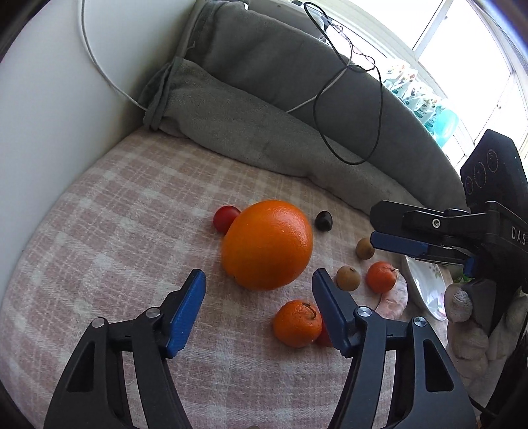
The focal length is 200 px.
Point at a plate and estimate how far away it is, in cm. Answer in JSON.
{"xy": [426, 283], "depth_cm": 28.0}
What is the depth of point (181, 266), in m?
0.140
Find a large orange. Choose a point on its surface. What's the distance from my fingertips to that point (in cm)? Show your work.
Where the fingertips would meet: pixel (259, 272), depth: about 13.1 cm
Large orange: pixel (266, 246), depth: about 11.9 cm
Forward = object depth - fingertip depth = 11.9 - 13.1 = -1.2 cm
Right of the fingertips: about 0.4 cm
Down from the fingertips: about -1.9 cm
Straight-line distance = sqrt(forward^2 + right^2 + down^2) = sqrt((-1.2)^2 + 0.4^2 + (-1.9)^2) = 2.3 cm
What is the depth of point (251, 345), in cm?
12.2
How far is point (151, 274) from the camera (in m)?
0.124
